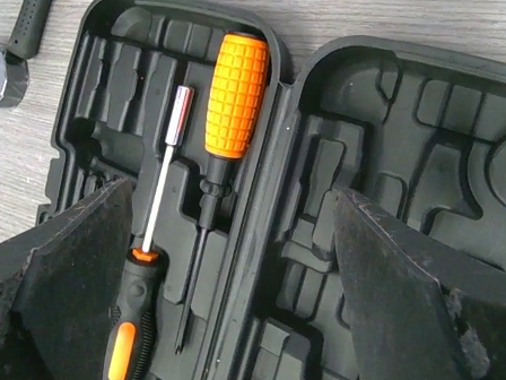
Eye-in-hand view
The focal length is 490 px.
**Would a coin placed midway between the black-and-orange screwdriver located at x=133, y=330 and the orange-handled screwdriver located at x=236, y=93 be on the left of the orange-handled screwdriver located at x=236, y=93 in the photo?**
yes

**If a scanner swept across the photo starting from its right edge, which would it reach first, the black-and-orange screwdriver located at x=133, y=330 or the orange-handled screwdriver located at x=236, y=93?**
the orange-handled screwdriver

